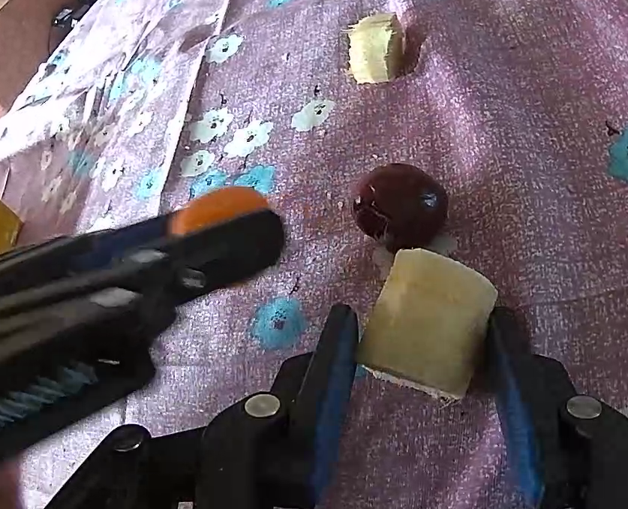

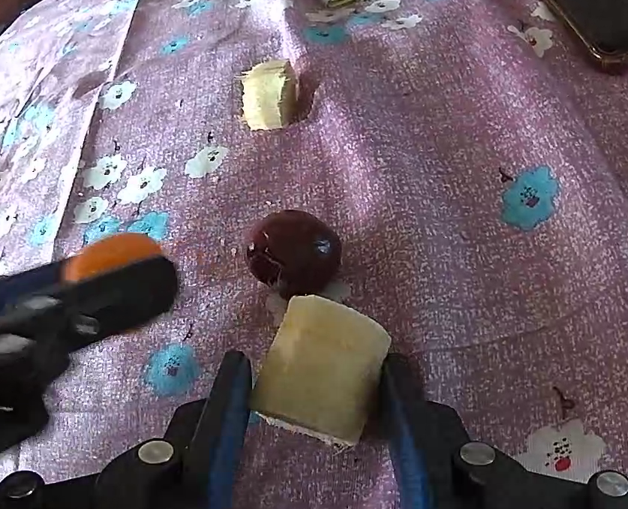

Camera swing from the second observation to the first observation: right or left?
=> Left.
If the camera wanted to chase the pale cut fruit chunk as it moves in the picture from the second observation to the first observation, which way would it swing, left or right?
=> Right.
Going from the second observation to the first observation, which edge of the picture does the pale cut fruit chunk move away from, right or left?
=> Left.
